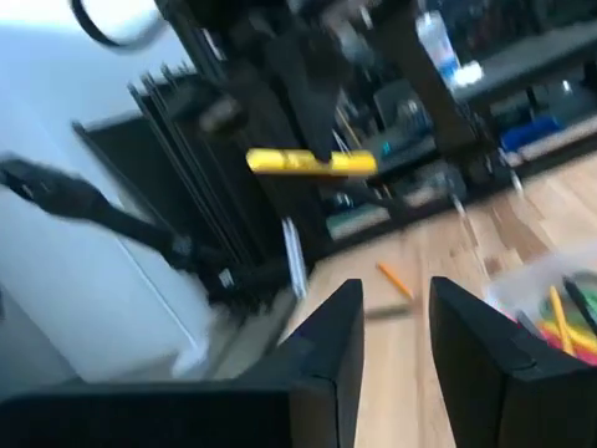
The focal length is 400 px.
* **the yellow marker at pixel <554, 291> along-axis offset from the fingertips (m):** 0.248
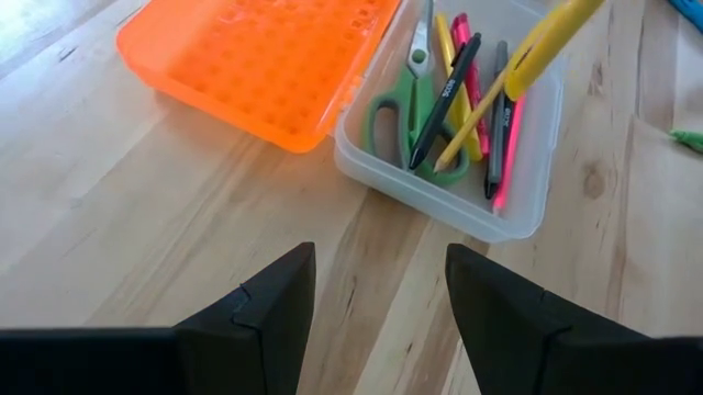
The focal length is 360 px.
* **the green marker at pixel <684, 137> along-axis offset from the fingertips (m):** 0.222
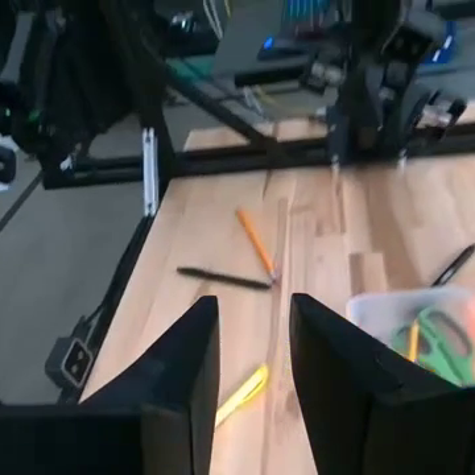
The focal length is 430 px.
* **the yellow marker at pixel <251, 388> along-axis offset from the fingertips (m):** 0.278
